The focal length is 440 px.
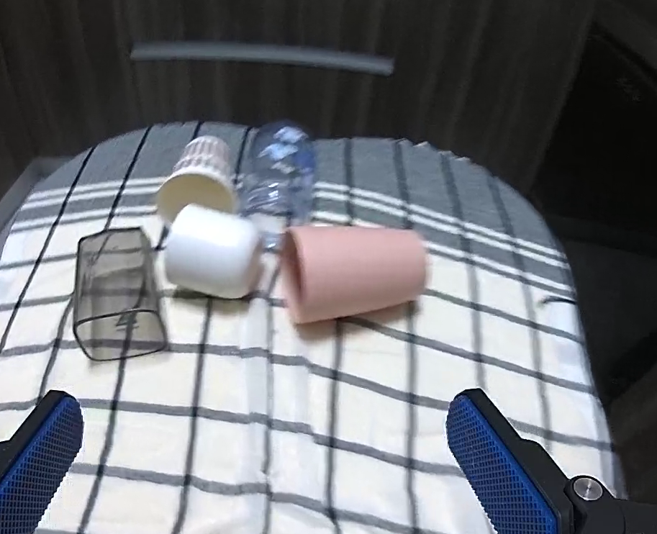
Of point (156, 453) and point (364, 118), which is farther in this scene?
point (364, 118)

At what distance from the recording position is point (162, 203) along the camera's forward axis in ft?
1.238

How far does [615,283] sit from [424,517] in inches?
24.81

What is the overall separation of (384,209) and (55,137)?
1.047 metres

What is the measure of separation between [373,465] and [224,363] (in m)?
0.134

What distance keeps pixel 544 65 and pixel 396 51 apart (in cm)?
34.0

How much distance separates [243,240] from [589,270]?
28.73 inches

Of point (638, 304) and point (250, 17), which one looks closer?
point (638, 304)

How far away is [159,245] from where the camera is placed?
395 millimetres

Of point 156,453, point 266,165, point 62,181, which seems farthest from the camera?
point 62,181

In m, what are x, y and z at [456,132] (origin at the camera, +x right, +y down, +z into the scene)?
(0.310, -0.315, 0.992)

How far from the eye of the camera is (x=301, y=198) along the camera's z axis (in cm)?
38.4

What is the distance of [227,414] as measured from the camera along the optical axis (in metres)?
0.296

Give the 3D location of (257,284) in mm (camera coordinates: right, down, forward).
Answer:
(-60, 15, 374)

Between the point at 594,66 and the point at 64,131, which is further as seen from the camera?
the point at 64,131

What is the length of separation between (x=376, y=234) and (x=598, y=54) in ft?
2.457

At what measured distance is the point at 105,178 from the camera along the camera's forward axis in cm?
45.0

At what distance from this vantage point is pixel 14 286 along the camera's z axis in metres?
0.337

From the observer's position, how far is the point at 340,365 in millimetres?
337

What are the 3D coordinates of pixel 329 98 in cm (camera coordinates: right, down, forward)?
(1.1, -38.0, 95.5)

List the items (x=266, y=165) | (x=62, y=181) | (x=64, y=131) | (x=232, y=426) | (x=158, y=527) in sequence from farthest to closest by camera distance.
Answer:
(x=64, y=131) > (x=62, y=181) > (x=266, y=165) > (x=232, y=426) > (x=158, y=527)

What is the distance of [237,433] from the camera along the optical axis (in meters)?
0.287

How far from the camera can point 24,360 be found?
0.291 meters
